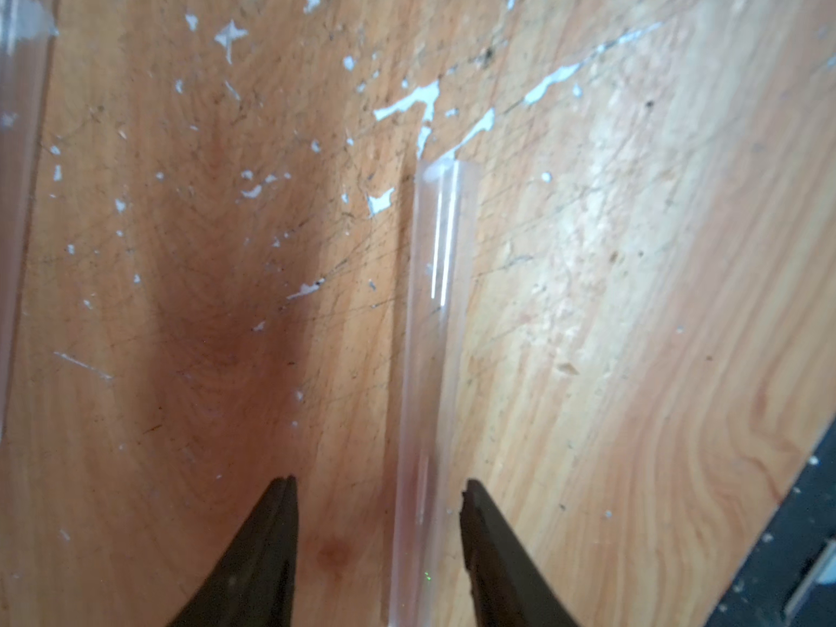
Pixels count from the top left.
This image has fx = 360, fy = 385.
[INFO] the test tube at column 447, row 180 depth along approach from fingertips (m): 0.031
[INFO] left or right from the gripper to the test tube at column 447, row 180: right
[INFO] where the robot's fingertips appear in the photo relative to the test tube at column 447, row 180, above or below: below
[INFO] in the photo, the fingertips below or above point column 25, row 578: above
